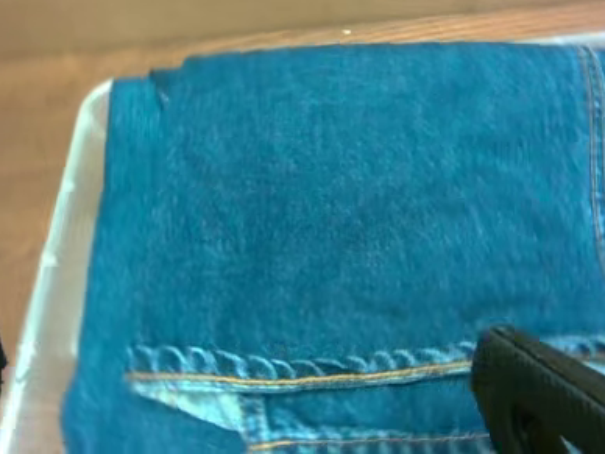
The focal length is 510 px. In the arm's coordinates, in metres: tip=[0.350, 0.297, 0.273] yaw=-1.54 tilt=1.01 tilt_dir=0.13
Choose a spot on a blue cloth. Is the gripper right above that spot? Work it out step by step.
Blue cloth: pixel (376, 198)
Going straight down, the gripper lands at: (291, 441)
Gap right in the picture ~ 0.054 m
Gap up in the picture ~ 0.116 m
Picture right, in the arm's axes = (cos(yaw), sin(yaw)) = (cos(-1.54), sin(-1.54)) = (0.031, -1.000)
Picture up, in the arm's axes = (-sin(yaw), cos(yaw)) = (1.000, 0.031)
Move = gap right * picture right + gap up * picture up = 0.054 * (0.031, -1.000) + 0.116 * (1.000, 0.031) = (0.118, -0.050) m
New position = tip + move = (0.350, 0.297) + (0.118, -0.050) = (0.468, 0.247) m
Distance to move = sqrt(0.118**2 + (-0.050)**2) = 0.128 m
Lined up (within 0.02 m)? 0.128 >= 0.02, so no
